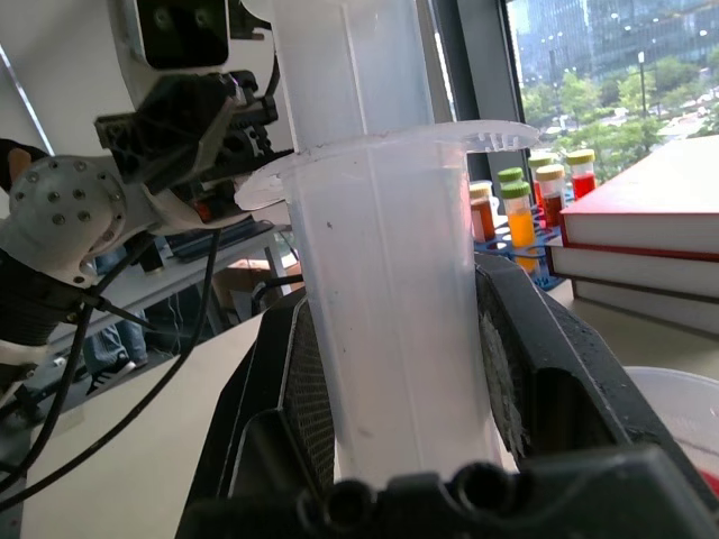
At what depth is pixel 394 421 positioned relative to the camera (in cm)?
8.3

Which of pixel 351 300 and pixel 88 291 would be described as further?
pixel 88 291

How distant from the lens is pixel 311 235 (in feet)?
0.256

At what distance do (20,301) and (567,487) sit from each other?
283mm

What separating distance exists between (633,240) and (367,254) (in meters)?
0.348

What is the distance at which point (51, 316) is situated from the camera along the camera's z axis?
0.844 feet

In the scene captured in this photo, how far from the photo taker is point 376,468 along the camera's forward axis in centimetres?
8.4

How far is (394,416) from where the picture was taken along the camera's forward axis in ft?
0.271

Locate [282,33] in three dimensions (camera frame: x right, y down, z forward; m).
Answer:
(-0.012, -0.041, 0.077)

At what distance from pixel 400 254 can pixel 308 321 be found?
0.024 metres

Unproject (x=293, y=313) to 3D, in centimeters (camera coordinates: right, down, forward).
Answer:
(-1.1, 0.8, 8.2)

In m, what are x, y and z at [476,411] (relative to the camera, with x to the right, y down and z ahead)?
(0.023, 0.026, 0.082)

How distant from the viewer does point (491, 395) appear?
0.082 meters

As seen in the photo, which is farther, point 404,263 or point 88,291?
point 88,291

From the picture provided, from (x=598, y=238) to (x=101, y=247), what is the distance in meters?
0.370

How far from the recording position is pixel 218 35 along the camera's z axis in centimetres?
17.5

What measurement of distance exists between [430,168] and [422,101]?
15 millimetres

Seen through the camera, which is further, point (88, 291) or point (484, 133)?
point (88, 291)

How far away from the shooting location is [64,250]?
237 mm

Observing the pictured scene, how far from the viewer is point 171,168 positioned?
0.559ft

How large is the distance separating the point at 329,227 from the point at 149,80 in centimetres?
13.5
